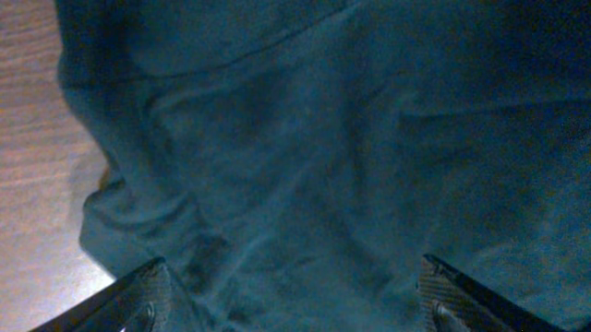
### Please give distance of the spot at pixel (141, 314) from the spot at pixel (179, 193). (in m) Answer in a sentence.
The straight-line distance between the spot at pixel (141, 314) and the spot at pixel (179, 193) is 0.071 m.

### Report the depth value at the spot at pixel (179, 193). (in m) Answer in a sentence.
Judging by eye, the spot at pixel (179, 193) is 0.144 m from the camera.

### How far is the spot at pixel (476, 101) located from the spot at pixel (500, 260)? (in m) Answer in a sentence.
The 3D distance between the spot at pixel (476, 101) and the spot at pixel (500, 260) comes to 0.100 m.

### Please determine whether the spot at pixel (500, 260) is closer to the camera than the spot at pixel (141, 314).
No

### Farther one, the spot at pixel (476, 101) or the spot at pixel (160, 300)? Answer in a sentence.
From the camera's viewpoint, the farther of the spot at pixel (476, 101) and the spot at pixel (160, 300) is the spot at pixel (476, 101).

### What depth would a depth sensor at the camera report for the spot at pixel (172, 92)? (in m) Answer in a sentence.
The estimated depth of the spot at pixel (172, 92) from the camera is 0.127 m.

